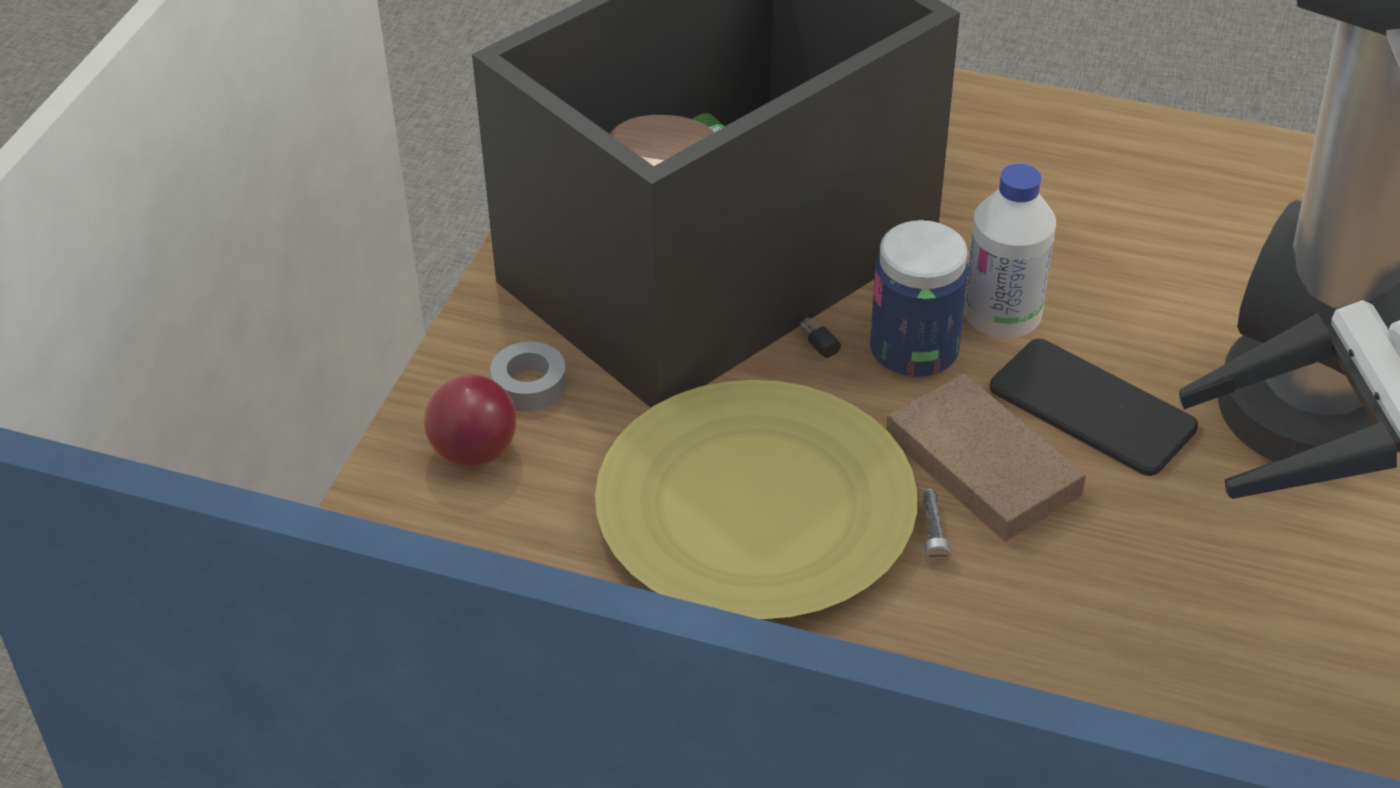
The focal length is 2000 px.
What's the depth to the bolt seen at <936, 542>?
1.38m
Need depth of pixel <875, 447> from the camera.
1.45m
Work out how far the phone seen at <1094, 406> is from the camera's viewpoint.
1.48m
If you measured from the camera, would the plate seen at <756, 498> or pixel <472, 233> be closer?
the plate seen at <756, 498>
I'd like the distance from the camera to the bottle seen at <1010, 256>.
1.49m
Report the depth value at pixel <941, 320>.
1.47m
